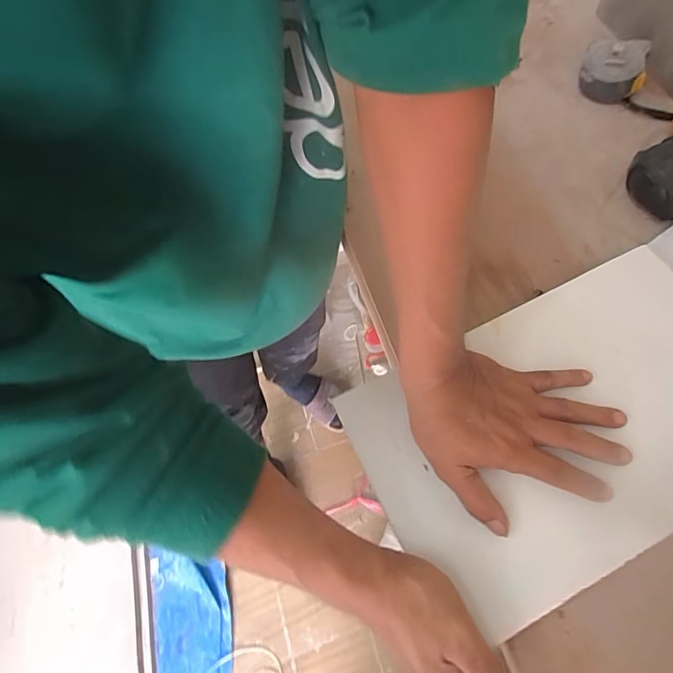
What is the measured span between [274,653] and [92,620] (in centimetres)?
39.4

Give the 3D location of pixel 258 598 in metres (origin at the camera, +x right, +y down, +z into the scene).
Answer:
(-0.160, 0.587, 1.083)

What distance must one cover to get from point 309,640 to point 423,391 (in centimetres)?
91.2

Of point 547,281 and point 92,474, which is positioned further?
point 547,281

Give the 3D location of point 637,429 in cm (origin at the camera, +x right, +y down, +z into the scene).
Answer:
(24.6, 7.6, 34.4)

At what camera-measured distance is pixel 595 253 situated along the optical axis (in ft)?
1.429

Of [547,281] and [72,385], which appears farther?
[547,281]

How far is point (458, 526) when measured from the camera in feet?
1.123

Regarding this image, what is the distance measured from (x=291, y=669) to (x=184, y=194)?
3.424 feet

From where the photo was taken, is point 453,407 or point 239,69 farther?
point 453,407

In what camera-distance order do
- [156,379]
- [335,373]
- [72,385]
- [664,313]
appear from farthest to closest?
1. [335,373]
2. [664,313]
3. [156,379]
4. [72,385]

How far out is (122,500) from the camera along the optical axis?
0.853ft

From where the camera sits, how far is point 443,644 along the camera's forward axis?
0.282 meters

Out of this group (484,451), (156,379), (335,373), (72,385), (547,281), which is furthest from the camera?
(335,373)

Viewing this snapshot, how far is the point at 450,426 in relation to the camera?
0.339 metres

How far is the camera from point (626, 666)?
0.986 ft

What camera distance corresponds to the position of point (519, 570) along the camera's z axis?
0.318 metres

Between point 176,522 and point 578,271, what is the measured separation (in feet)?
1.315

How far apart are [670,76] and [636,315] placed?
0.333m

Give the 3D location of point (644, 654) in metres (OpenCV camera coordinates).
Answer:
(0.221, 0.226, 0.302)

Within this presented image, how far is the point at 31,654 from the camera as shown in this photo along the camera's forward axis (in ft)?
3.565

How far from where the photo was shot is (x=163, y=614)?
1.084m

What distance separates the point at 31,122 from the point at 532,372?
0.352m
